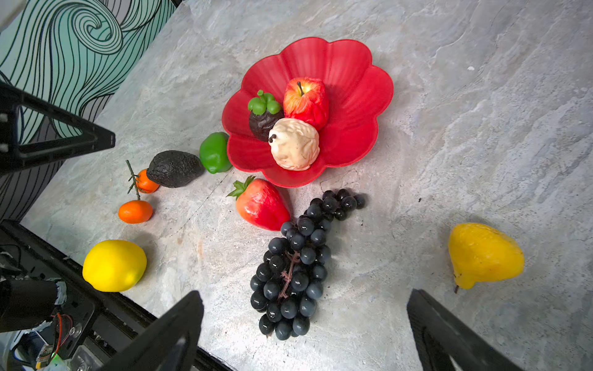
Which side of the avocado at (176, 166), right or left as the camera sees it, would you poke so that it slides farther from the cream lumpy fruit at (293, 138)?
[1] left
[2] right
2
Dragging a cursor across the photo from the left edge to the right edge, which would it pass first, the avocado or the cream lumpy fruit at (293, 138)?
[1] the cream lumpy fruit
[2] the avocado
2
